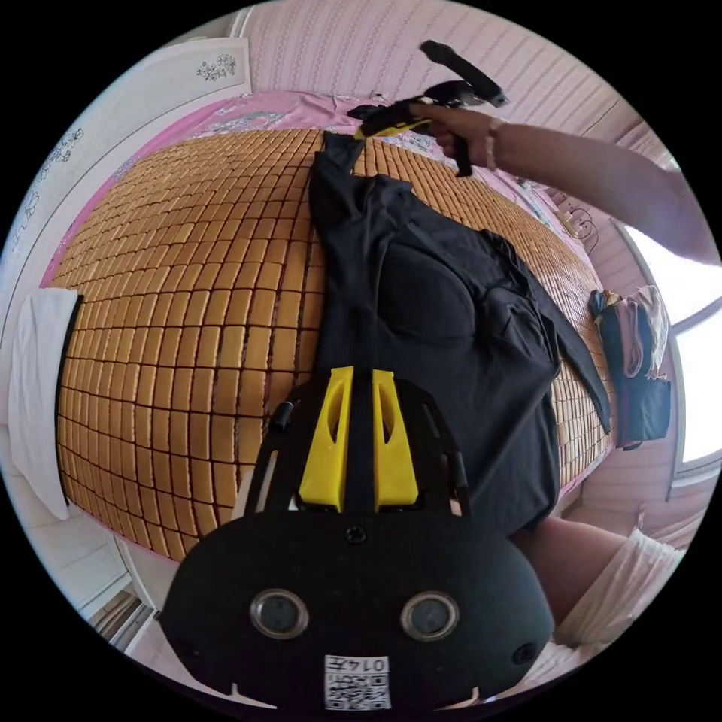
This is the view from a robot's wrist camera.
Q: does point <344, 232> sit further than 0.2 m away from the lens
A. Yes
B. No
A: A
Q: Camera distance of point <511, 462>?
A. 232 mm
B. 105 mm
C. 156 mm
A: A
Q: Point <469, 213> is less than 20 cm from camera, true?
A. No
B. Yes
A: A
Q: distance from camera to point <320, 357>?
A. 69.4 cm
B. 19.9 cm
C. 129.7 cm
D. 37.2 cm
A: B
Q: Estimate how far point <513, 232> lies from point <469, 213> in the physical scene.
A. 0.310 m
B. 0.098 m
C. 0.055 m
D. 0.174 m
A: D
